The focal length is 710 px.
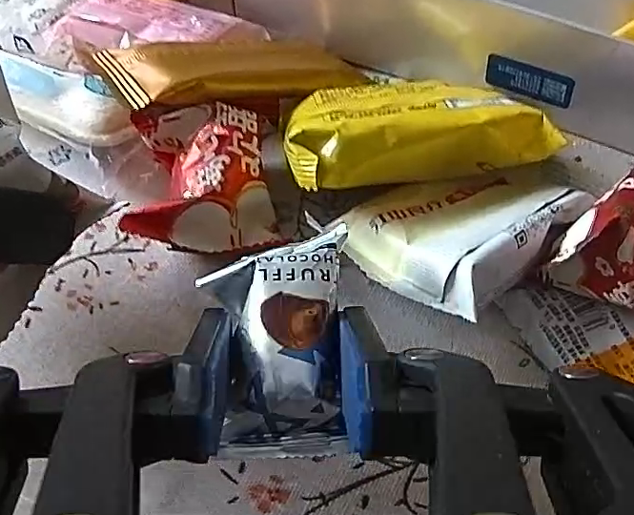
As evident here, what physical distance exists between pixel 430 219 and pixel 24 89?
15.7 cm

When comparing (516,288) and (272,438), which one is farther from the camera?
(516,288)

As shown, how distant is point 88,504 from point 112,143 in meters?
0.185

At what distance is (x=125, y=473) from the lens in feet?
0.228

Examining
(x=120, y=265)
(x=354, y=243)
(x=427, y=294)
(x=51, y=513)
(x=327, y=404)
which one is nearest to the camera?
(x=51, y=513)

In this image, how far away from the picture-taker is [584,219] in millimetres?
177

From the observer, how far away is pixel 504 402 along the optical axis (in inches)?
3.47

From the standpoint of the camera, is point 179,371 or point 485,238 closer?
point 179,371

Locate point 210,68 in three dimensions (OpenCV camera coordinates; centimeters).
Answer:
(-3.4, -6.0, 21.8)

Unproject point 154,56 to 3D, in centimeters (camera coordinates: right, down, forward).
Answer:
(-5.2, -6.4, 21.8)

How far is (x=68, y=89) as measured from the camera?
0.240 m

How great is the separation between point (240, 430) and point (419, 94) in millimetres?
121

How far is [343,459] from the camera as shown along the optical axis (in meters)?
0.180

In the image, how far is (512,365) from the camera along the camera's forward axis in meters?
0.194

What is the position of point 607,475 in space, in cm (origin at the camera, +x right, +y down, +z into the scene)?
(3.0, 2.3, 6.8)

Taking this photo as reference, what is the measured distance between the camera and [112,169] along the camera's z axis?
9.09 inches

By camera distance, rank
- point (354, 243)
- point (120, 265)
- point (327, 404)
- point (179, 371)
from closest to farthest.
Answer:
point (179, 371) < point (327, 404) < point (354, 243) < point (120, 265)

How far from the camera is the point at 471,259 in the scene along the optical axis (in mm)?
172

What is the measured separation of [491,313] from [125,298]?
0.111m

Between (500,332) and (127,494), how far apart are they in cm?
15.1

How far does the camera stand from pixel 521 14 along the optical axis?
0.217 m

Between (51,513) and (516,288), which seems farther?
(516,288)

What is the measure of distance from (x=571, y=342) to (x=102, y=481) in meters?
0.146
